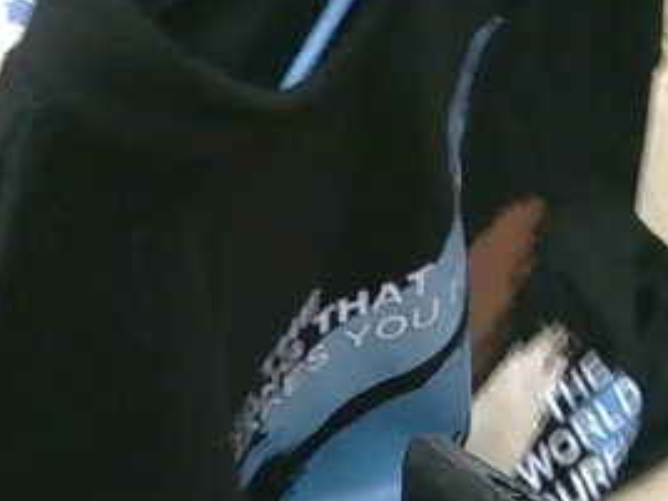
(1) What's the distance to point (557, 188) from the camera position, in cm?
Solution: Depth: 43.2 centimetres.
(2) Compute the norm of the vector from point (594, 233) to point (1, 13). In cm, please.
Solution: Close to 37.9 centimetres.
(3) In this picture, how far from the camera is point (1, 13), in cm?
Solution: Somewhere near 59.3 centimetres.
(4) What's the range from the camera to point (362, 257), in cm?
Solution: 30.4 centimetres or so.
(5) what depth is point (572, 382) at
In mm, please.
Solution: Looks like 440 millimetres.
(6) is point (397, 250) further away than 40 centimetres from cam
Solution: No
